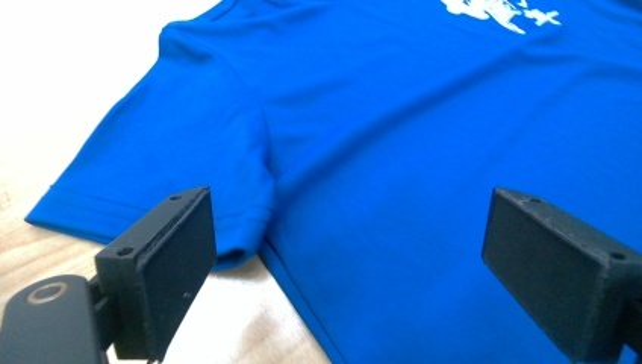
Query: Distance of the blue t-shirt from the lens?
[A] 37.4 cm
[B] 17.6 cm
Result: B
